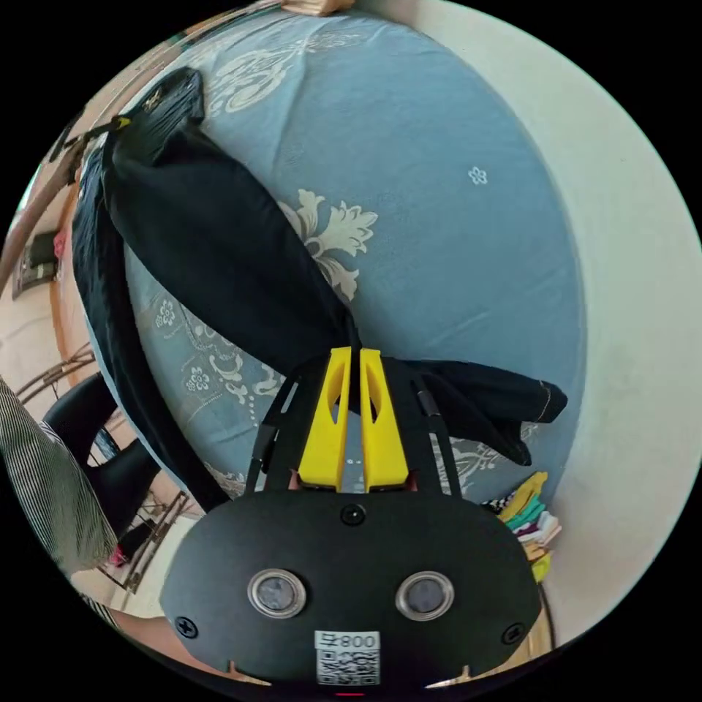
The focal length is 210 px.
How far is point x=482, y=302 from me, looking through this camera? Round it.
approx. 25 cm

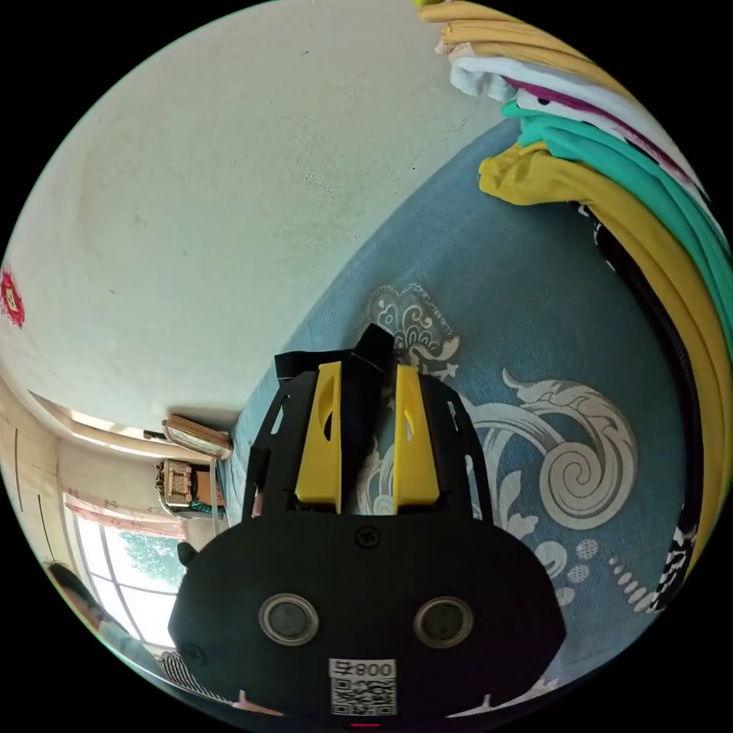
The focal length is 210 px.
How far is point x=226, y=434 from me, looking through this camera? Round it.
approx. 112 cm

